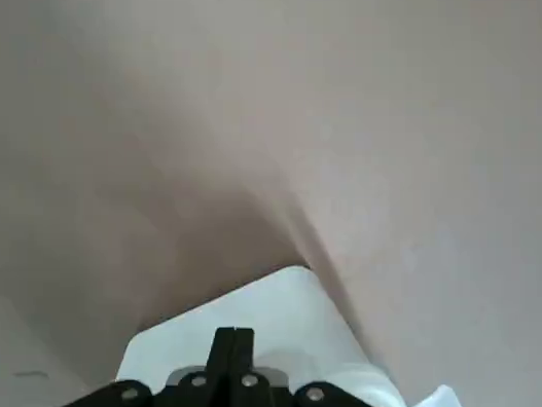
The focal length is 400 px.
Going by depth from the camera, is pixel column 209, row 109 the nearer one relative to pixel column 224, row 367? no
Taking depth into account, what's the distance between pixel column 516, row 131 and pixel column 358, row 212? Just about 4.2 inches.
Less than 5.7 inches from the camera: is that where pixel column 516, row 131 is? no
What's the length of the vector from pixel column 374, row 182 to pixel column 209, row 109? It comes to 4.2 inches.
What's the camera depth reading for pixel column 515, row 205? It's 10.4 inches away.
